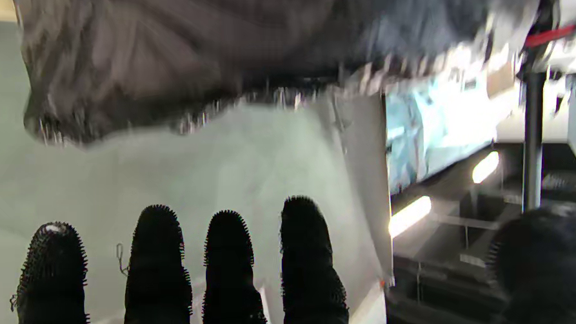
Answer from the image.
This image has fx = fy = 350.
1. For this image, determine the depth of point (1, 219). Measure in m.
0.42 meters
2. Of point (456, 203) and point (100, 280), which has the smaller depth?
point (100, 280)
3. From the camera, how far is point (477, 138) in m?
4.08 meters
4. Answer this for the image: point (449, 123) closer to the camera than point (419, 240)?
yes
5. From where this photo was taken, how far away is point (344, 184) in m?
1.22 meters
